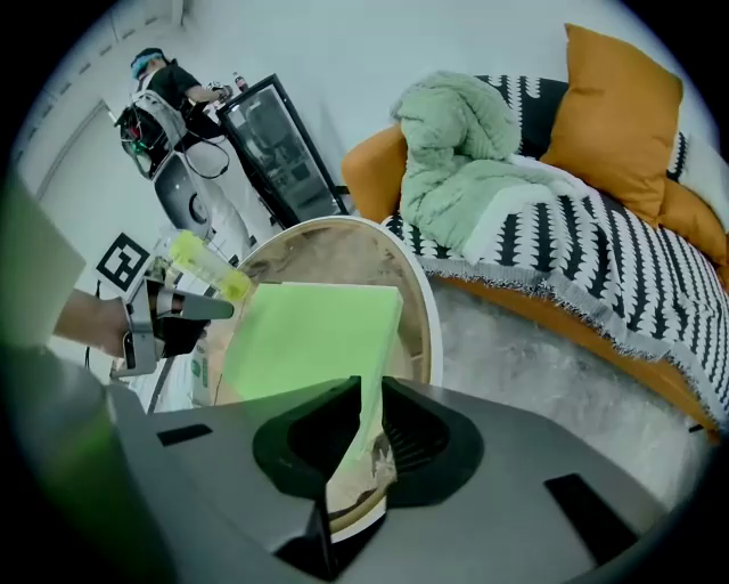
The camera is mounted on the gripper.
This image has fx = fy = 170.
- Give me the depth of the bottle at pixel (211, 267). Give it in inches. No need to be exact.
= 10
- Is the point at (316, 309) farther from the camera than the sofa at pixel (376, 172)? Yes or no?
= No.
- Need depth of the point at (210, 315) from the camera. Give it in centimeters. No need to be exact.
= 18
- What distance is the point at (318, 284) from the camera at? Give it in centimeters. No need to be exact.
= 21
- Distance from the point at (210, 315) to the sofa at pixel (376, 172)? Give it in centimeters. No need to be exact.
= 41
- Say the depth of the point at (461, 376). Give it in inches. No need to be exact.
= 19
